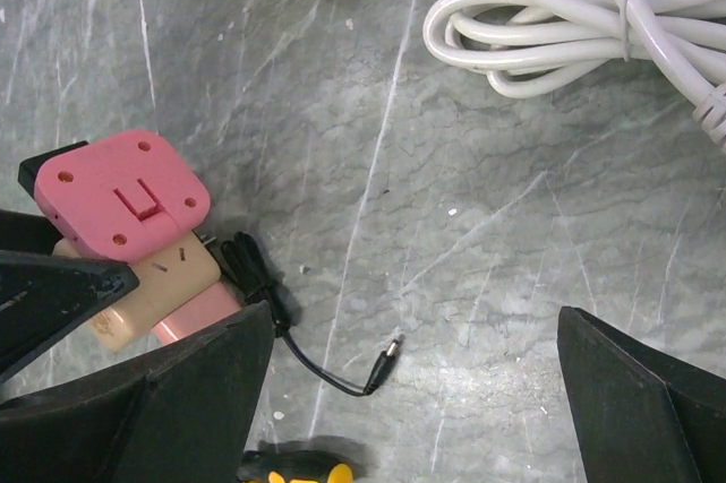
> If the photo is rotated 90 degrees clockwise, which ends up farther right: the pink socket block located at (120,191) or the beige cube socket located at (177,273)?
the pink socket block
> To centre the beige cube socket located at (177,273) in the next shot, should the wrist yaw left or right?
left
